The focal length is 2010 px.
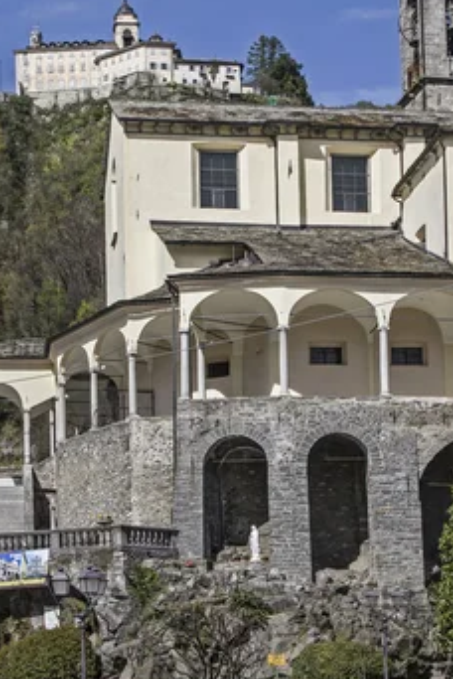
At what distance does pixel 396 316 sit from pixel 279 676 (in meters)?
13.5

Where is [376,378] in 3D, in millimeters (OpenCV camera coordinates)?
(4450, 1149, 59704)

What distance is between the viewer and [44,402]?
67.3 meters

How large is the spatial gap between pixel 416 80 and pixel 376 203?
6.14 metres

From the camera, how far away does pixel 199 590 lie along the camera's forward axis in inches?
2089

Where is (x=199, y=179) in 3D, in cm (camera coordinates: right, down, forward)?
(-87, -522, 6555)

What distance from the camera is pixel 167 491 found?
58.7 meters

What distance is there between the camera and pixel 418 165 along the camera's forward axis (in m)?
64.4

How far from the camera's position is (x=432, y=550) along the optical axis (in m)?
58.4

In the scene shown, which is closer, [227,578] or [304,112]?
[227,578]

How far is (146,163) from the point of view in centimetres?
6504

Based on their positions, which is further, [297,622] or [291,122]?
[291,122]

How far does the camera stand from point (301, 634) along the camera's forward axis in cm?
5229

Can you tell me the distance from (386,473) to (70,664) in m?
11.0

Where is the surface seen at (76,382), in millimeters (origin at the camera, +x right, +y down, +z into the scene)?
(-5023, 1429, 67426)

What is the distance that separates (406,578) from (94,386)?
1246 cm

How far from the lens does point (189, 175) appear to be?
65.4 m

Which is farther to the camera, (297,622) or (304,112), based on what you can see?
(304,112)

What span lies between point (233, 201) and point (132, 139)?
385 centimetres

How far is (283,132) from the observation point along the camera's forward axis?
65.5 metres

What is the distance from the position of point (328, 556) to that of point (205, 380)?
659 centimetres
